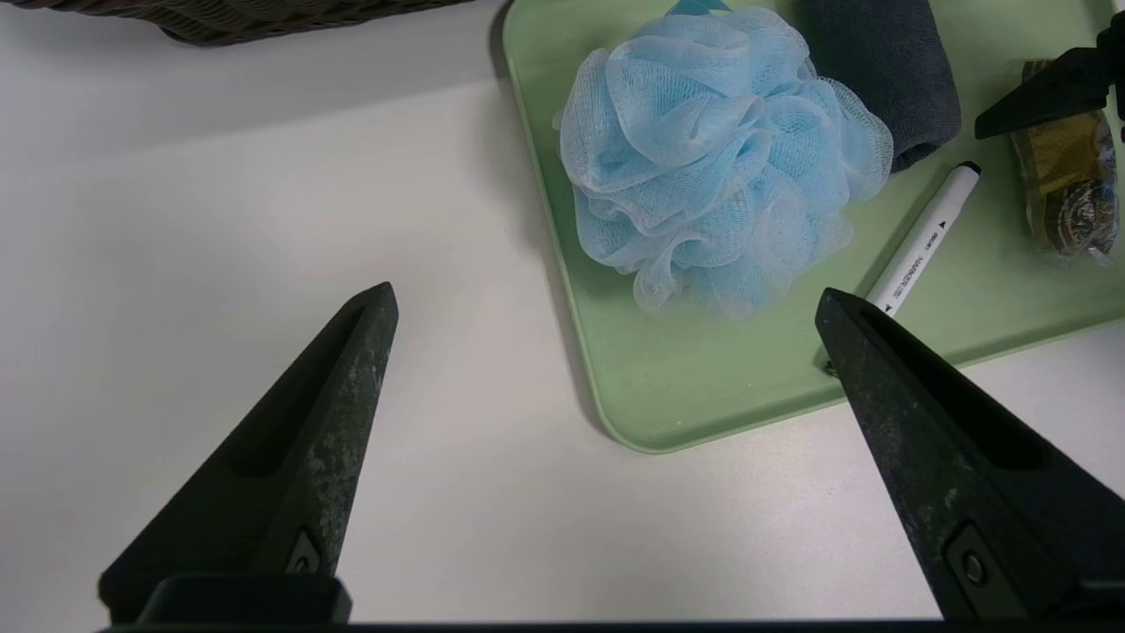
[request] How broad is the pouf? Reply in plain English.
[reply] Around 0.134 m across.
[request] How far would I have to move to get from the pouf seen at (712, 157) to the tray seen at (703, 387) in a straight line? Reply in plain English.
[reply] About 0.144 m, straight-line.
[request] Quick one: depth of the tray? Reply in plain English.
[reply] Looks like 0.316 m.
[request] What's the range from the camera to the pouf? Reply in plain English.
[reply] The pouf sits about 0.213 m away.
